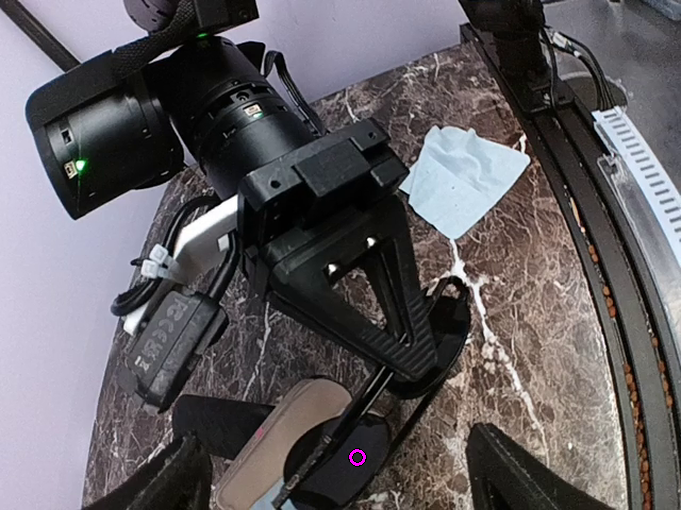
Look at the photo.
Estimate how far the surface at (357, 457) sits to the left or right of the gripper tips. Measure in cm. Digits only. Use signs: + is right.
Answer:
0.9
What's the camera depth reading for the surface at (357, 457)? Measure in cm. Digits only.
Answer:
15.0
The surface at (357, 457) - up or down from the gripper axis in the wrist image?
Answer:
down
